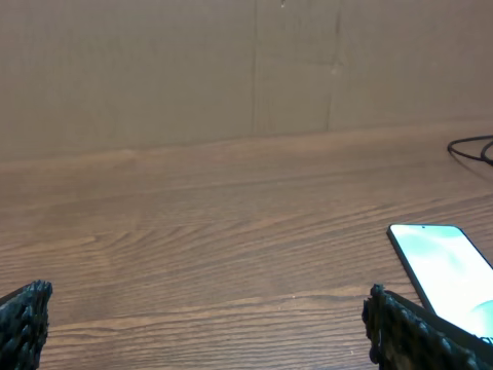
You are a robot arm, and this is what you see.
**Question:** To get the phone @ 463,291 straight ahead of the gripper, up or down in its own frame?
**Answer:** It's down in the gripper's frame.

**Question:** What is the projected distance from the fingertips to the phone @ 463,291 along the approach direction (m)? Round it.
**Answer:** Still 0.15 m.

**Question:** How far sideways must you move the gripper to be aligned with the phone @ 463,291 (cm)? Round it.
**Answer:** Estimate: 22 cm to the right.

